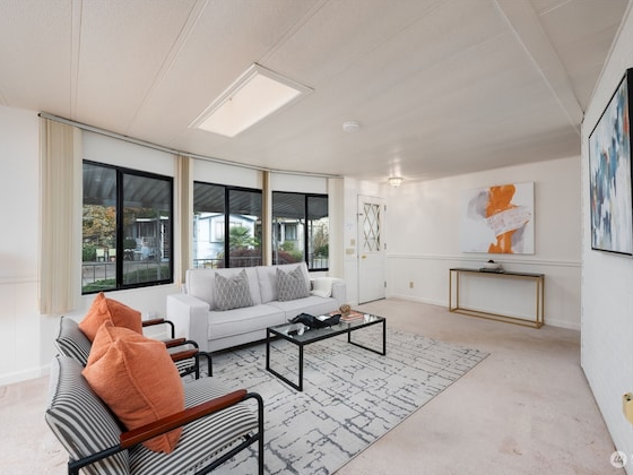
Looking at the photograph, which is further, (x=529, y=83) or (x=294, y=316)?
(x=294, y=316)

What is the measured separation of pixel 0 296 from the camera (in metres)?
2.78

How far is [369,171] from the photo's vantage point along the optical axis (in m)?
5.02

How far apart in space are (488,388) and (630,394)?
3.68 feet

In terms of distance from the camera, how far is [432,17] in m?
1.52

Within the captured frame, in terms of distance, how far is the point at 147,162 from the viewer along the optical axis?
3.81 meters

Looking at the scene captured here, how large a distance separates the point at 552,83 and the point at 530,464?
2.55 metres

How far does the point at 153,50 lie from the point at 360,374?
296 cm

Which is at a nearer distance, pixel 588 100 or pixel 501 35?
pixel 501 35

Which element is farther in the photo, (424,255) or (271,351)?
(424,255)

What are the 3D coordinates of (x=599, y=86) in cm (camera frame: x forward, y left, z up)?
(203, -205, 109)

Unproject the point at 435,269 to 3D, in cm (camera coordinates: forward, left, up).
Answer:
(551, -229, -62)

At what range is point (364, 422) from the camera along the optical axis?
203 cm

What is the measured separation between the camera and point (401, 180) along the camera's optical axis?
17.6 feet

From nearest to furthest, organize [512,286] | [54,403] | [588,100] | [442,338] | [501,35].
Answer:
[54,403], [501,35], [588,100], [442,338], [512,286]

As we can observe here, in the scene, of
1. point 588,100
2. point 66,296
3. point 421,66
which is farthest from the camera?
point 66,296

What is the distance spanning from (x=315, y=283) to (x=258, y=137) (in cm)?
218

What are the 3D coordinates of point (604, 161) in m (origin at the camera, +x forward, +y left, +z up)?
(1.72, -1.77, 0.47)

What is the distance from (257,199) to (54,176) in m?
2.49

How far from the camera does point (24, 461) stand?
1798mm

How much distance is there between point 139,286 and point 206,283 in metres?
0.86

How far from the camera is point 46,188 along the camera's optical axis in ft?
9.53

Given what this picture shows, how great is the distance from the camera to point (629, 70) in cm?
126
